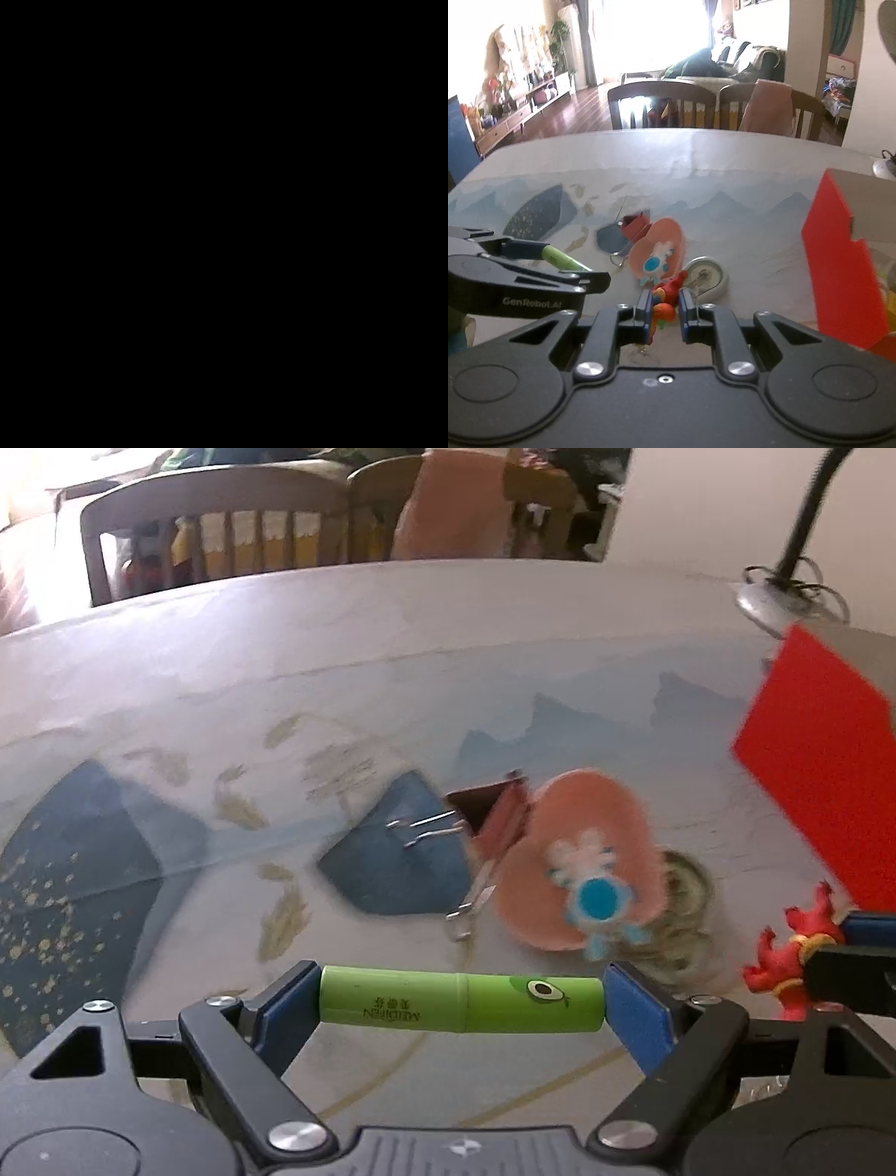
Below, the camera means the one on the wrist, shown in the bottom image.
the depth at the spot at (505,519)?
954 mm.
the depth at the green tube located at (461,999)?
138 mm.
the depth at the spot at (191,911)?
220 mm.
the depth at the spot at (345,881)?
242 mm.
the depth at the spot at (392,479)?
832 mm.
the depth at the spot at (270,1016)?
108 mm.
